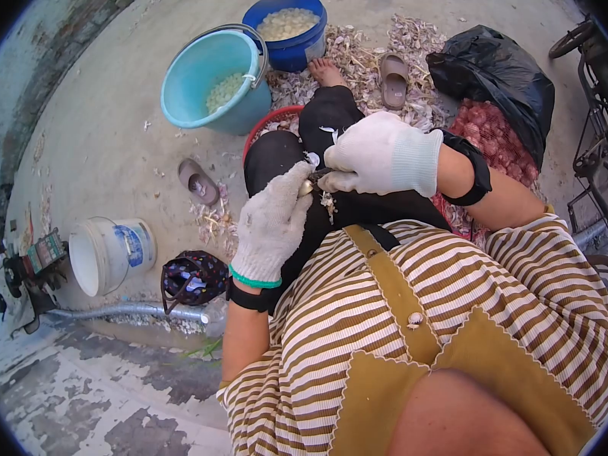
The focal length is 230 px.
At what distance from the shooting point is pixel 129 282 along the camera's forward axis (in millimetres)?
955

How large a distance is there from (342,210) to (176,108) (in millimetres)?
597

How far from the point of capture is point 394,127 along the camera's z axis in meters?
0.195

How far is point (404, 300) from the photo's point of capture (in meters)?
0.178

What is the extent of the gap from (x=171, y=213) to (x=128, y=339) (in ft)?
2.786

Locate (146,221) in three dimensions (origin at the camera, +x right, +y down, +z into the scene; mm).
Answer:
(-732, -34, 910)

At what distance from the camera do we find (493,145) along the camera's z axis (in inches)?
19.42

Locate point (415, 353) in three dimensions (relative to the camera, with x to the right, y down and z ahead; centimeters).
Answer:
(8.5, 9.5, 14.5)

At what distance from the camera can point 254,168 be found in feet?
1.360

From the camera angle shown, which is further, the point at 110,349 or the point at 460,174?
the point at 110,349

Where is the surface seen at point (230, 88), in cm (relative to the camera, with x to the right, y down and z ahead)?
(-26.8, -51.1, 71.5)

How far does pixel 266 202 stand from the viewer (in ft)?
0.828

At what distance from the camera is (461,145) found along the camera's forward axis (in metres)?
0.203

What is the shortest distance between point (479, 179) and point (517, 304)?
0.378 feet

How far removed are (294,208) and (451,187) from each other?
0.170m

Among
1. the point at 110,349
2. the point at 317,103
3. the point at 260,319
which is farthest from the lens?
the point at 110,349

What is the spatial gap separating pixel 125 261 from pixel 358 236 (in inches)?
34.02

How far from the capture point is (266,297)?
0.954 feet

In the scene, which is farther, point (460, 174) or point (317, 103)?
point (317, 103)

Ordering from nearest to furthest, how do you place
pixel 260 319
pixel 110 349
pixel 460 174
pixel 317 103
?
pixel 460 174 < pixel 260 319 < pixel 317 103 < pixel 110 349

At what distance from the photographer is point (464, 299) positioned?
0.150 metres

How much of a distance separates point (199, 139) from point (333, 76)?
562 mm

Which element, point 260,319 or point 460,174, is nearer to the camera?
point 460,174
